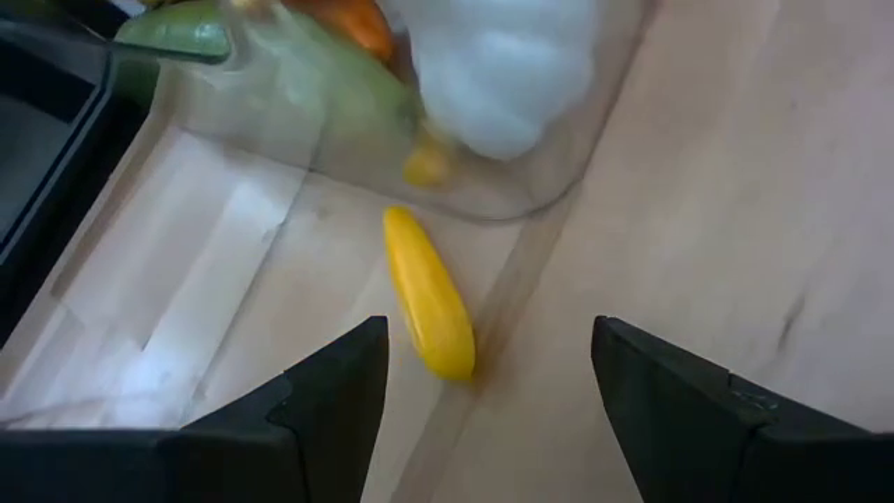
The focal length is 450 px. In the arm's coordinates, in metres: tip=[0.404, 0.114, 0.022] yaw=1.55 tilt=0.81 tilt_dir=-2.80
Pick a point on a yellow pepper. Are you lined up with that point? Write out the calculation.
Yellow pepper: pixel (436, 315)
Spot straight below the gripper: (520, 355)
Error right in the image ≈ -0.022 m
Error up in the image ≈ 0.012 m
Image right, in the arm's axes = (cos(yaw), sin(yaw)) = (cos(1.55), sin(1.55)) = (0.021, 1.000)
Image up, in the arm's axes = (-sin(yaw), cos(yaw)) = (-1.000, 0.021)
Move = error right × image right + error up × image up = -0.022 × (0.021, 1.000) + 0.012 × (-1.000, 0.021) = (-0.012, -0.022) m
Goal = tip + move = (0.404, 0.114) + (-0.012, -0.022) = (0.392, 0.092) m
Distance to move = √((-0.012)² + (-0.022)²) = 0.025 m
Lined up (within 0.02 m)? 0.025 ≥ 0.02, so no
